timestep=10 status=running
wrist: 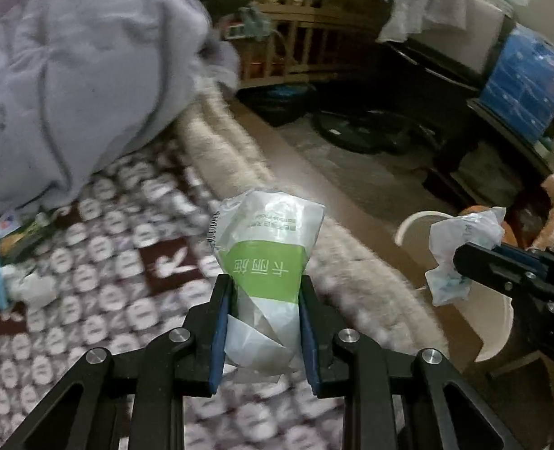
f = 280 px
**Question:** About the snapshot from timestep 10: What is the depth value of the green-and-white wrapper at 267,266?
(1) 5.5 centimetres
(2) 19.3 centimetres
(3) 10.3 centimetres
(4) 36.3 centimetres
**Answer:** (3)

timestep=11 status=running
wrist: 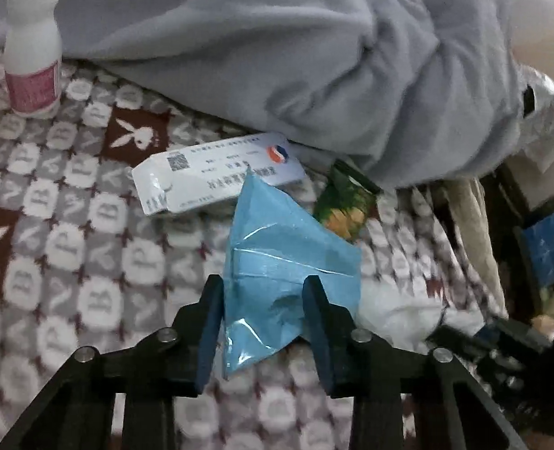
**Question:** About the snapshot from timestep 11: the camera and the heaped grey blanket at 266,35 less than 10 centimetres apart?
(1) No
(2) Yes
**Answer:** (1)

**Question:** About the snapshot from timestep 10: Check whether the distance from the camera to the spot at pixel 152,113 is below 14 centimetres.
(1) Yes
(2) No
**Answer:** (2)

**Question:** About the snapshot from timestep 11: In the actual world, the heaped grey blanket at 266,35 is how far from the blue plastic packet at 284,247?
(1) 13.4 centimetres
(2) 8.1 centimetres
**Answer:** (1)

